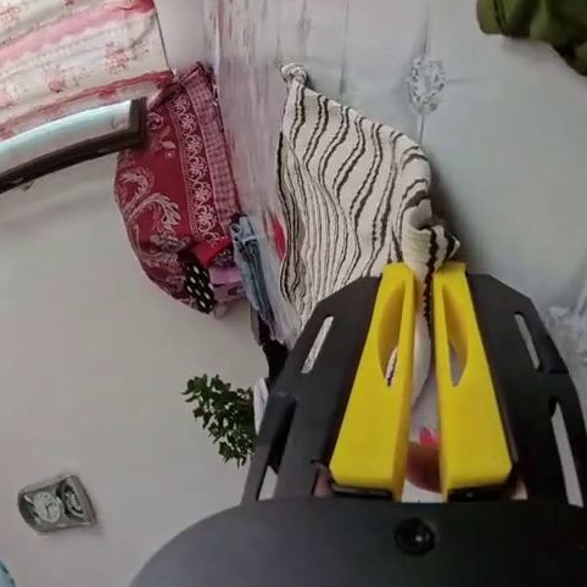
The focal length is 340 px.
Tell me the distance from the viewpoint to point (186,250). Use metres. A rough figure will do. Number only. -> 2.0
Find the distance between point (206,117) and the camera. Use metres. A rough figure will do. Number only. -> 2.1
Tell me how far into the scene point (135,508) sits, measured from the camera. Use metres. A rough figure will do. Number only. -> 2.0
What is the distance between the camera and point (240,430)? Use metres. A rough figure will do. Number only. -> 1.7
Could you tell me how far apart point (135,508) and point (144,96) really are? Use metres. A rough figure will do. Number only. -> 2.7
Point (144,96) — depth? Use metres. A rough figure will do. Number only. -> 2.1
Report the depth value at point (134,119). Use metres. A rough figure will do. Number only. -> 2.0
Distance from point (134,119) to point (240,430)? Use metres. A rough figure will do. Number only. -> 1.9
